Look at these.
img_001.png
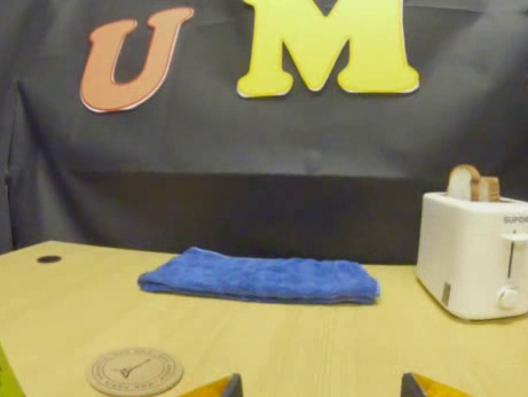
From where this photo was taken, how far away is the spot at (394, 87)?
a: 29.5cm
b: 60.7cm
b
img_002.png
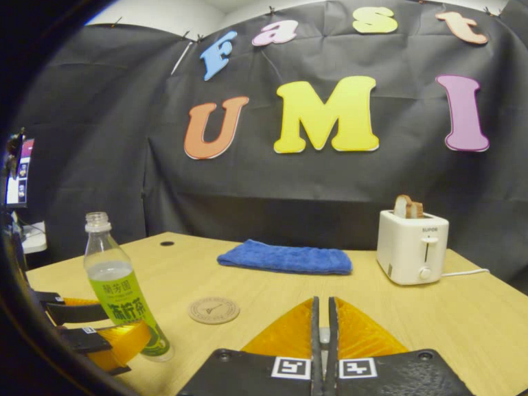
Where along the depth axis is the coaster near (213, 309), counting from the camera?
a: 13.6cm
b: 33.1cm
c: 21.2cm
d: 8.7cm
b
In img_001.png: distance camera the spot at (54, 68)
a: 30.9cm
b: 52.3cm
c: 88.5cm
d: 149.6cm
c
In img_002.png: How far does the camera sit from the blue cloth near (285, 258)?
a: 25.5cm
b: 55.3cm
b
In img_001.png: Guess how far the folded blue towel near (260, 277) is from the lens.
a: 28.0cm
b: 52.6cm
b
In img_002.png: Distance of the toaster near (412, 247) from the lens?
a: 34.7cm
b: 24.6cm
a
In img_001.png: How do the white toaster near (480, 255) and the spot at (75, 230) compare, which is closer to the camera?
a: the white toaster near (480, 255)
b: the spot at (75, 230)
a
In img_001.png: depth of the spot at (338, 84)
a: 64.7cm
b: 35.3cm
a
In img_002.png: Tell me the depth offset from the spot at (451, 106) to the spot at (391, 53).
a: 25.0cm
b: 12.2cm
b
